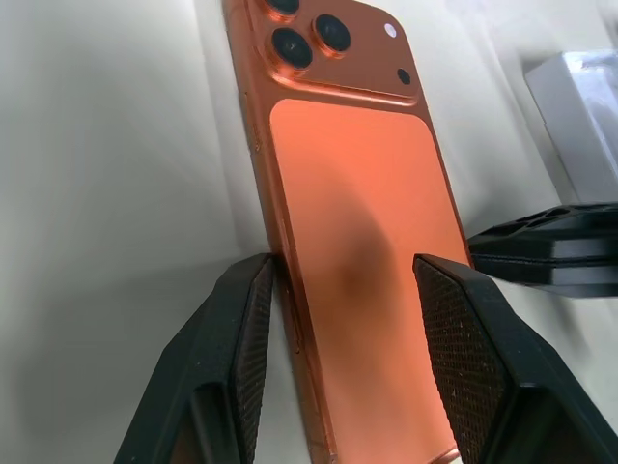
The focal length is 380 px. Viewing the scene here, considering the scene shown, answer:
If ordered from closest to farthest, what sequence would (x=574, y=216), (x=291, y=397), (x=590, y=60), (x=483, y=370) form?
1. (x=483, y=370)
2. (x=291, y=397)
3. (x=574, y=216)
4. (x=590, y=60)

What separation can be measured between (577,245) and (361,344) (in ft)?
0.255

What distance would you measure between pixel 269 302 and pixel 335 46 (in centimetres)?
8.2

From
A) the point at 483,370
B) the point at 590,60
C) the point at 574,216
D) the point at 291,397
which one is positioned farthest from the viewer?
the point at 590,60

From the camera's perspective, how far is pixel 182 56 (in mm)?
103

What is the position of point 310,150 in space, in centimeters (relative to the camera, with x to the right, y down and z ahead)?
(0.0, -2.4, 11.0)

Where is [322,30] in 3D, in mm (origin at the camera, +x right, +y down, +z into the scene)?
(4, -64, 119)

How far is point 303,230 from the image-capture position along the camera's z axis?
10.3cm

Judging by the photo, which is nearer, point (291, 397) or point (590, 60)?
point (291, 397)

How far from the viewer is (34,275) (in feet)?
0.248

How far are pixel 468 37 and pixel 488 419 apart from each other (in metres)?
0.178

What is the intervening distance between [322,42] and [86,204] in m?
0.083

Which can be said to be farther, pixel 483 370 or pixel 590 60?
pixel 590 60

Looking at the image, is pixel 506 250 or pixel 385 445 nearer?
pixel 385 445

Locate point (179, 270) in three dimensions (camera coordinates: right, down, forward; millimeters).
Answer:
(-30, 9, 88)

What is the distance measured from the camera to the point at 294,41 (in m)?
0.114

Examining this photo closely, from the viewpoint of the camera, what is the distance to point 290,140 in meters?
0.108

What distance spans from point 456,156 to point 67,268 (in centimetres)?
13.4

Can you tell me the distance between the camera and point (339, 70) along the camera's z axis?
0.122m

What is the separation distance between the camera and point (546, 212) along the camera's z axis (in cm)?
14.2

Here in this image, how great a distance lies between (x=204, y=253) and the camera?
0.303 ft

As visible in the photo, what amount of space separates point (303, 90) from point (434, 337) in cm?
7.9

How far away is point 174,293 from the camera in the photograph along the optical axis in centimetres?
8.6
